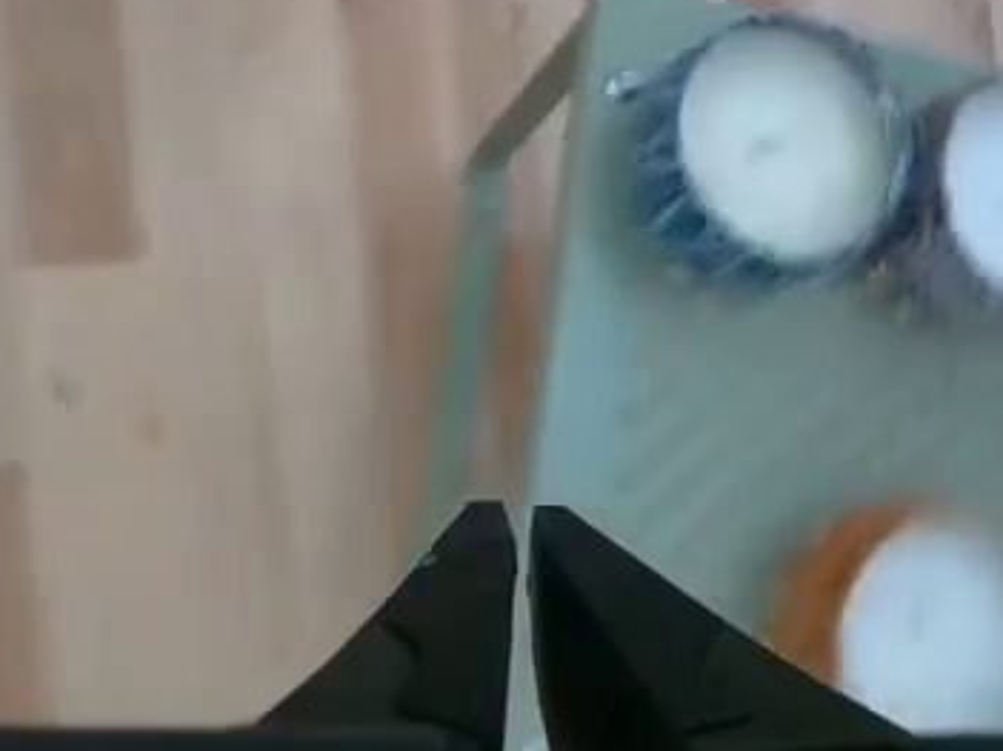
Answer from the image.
the blue-and-white patterned round candle tin at (770, 121) grasp width	66 millimeters
camera range to the blue-and-white patterned round candle tin at (770, 121)	214 millimeters
